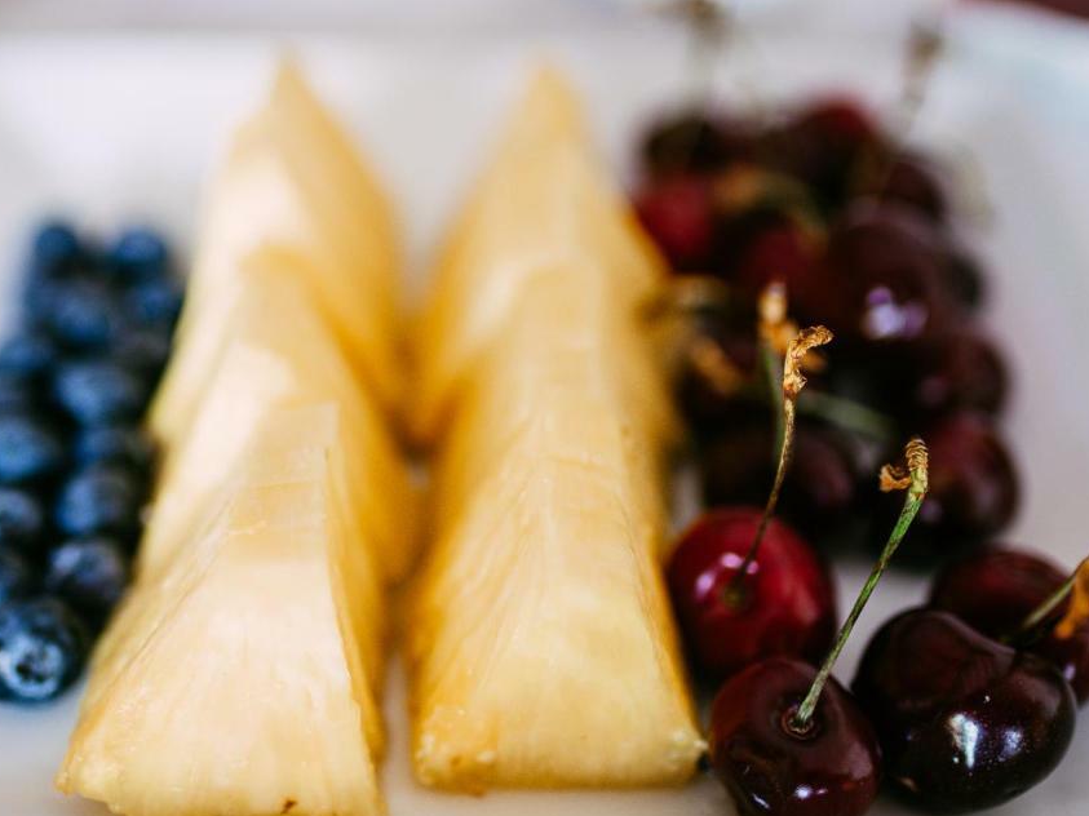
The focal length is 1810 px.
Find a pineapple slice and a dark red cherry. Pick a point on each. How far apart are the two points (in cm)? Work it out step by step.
Pineapple slice: at (247, 661), depth: about 22.6 cm
Dark red cherry: at (961, 713), depth: about 22.4 cm
Gap in the image plane: about 8.9 cm
Depth gap = 22.6 - 22.4 = 0.2 cm
Straight-line distance = sqrt(gap in the image plane^2 + depth gap^2) = sqrt(8.9^2 + 0.2^2) = 8.9 cm
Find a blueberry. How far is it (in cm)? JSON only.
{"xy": [31, 650], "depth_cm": 24.3}
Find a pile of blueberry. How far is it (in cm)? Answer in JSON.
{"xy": [30, 484], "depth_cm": 27.4}
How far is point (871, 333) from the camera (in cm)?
28.6
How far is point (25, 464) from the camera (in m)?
0.273
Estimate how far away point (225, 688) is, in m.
0.227
